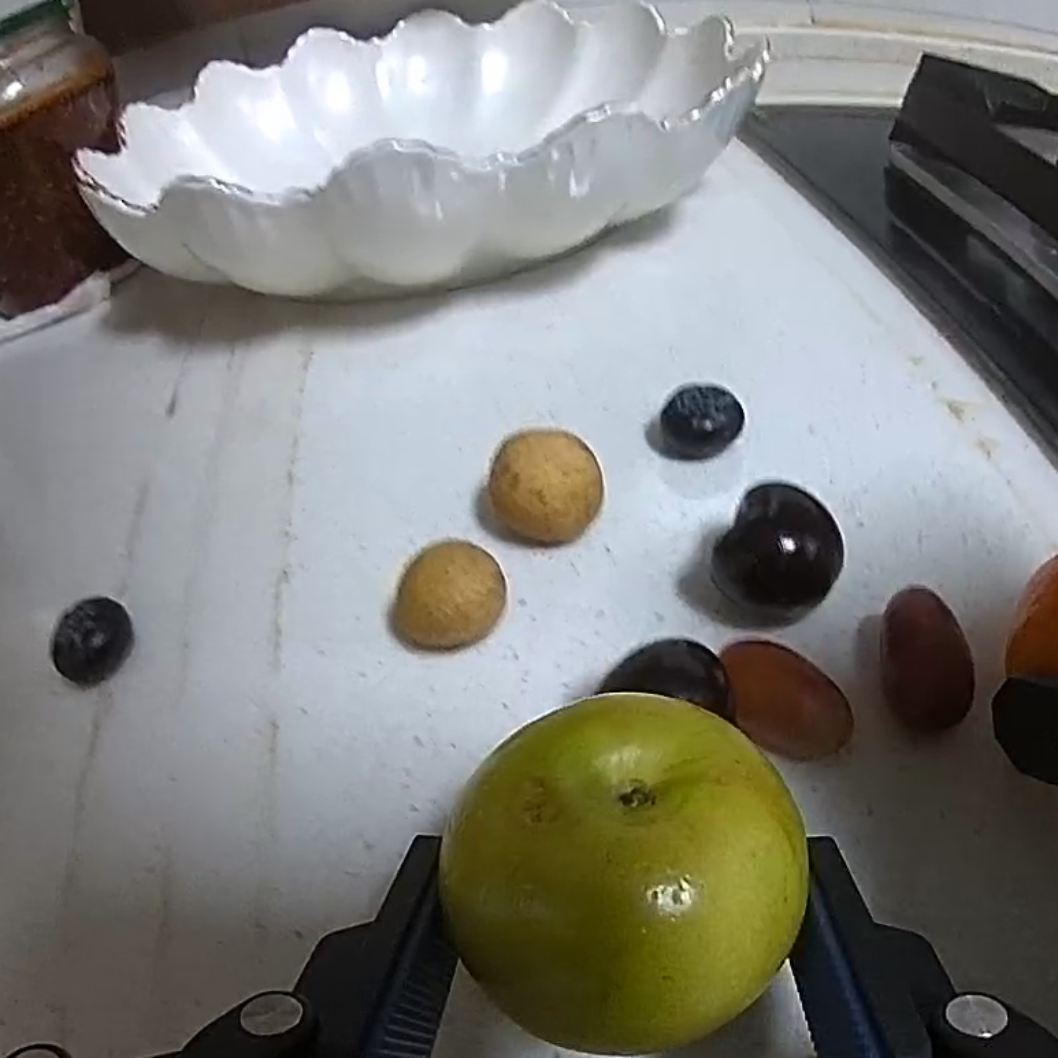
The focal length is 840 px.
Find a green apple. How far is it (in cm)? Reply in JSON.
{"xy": [627, 850], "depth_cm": 8.9}
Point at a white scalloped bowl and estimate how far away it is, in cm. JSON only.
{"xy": [437, 152], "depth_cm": 19.2}
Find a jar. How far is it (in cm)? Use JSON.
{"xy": [26, 91], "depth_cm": 22.7}
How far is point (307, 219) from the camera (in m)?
0.206
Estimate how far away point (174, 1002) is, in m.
0.128
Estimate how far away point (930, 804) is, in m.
0.150
